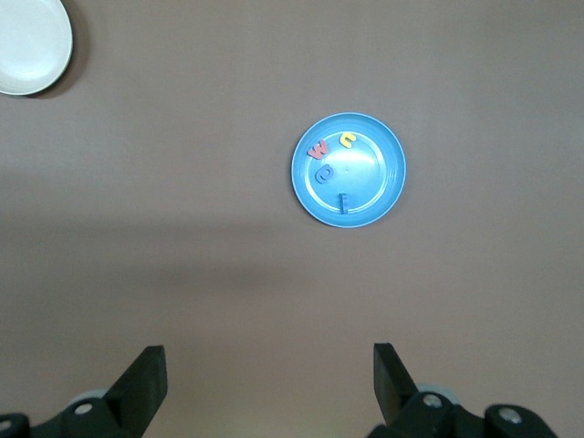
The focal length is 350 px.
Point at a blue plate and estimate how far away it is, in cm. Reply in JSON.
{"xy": [348, 160], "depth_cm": 62.5}
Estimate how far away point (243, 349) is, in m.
0.68
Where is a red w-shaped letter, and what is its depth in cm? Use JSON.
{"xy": [321, 148], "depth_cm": 61.9}
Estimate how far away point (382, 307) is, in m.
0.66
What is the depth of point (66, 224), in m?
0.65
